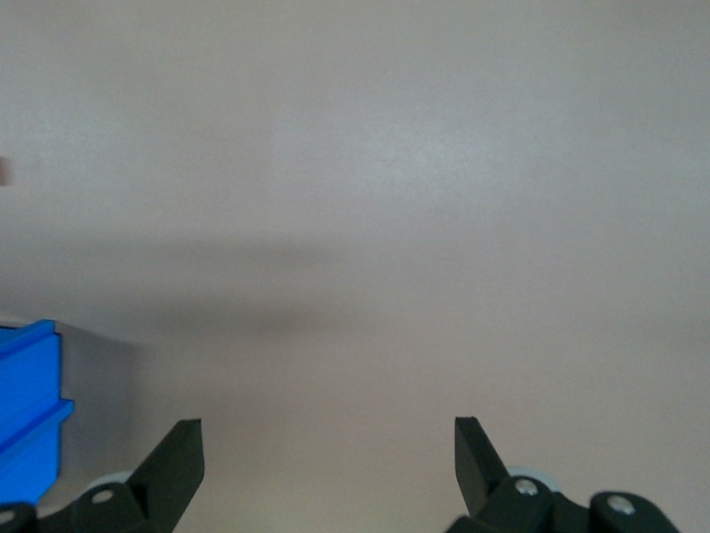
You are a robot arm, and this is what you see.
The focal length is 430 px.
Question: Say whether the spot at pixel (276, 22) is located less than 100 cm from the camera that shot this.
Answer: yes

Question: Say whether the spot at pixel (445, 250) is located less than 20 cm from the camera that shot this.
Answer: no

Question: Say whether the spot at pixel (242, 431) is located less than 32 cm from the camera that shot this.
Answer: no

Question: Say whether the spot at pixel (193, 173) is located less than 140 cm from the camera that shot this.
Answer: yes

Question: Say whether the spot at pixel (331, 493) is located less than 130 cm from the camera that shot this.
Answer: yes

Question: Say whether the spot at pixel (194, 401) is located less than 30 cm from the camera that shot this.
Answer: no

